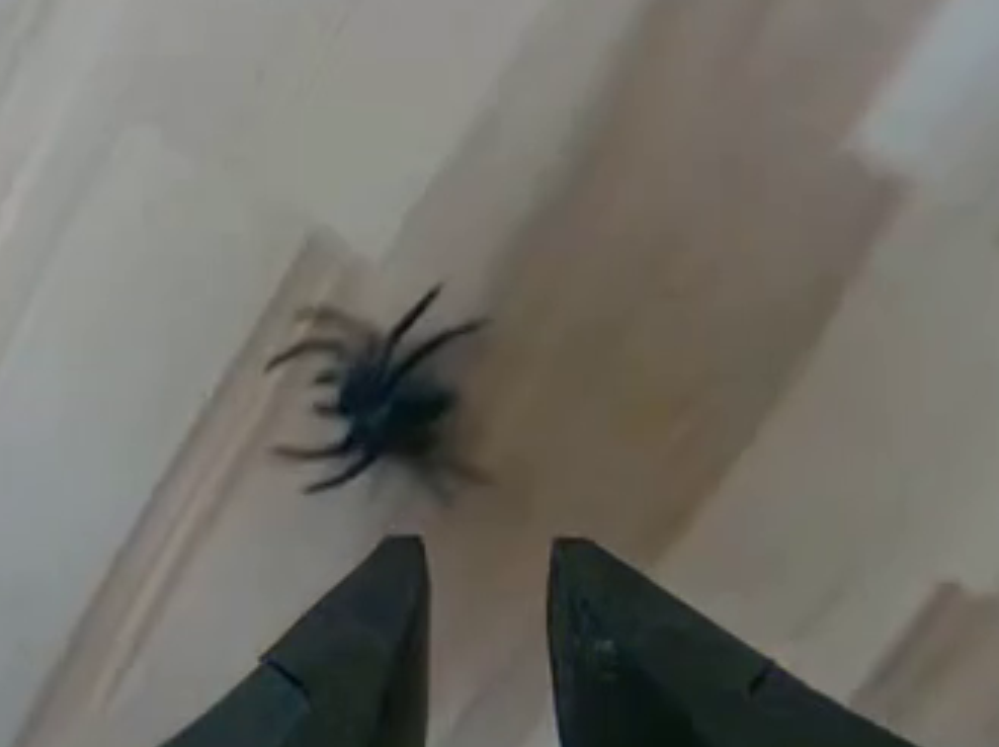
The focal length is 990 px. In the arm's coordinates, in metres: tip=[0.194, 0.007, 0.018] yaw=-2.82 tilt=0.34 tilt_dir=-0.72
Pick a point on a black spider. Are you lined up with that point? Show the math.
Black spider: at (378, 405)
Spot straight below the gripper: (519, 539)
Offset right in the image ≈ -0.021 m
Offset up in the image ≈ 0.020 m
Image right, in the arm's axes = (cos(yaw), sin(yaw)) = (cos(-2.82), sin(-2.82)) = (-0.949, -0.316)
Image up, in the arm's axes = (-sin(yaw), cos(yaw)) = (0.316, -0.949)
Move = offset right · image right + offset up · image up = -0.021 · (-0.949, -0.316) + 0.020 · (0.316, -0.949) = (0.026, -0.012) m
Goal = tip + move = (0.194, 0.007) + (0.026, -0.012) = (0.220, -0.005) m
Distance to move = √(0.026² + (-0.012)²) = 0.029 m
Lined up (within 0.02 m)? 0.029 ≥ 0.02, so no
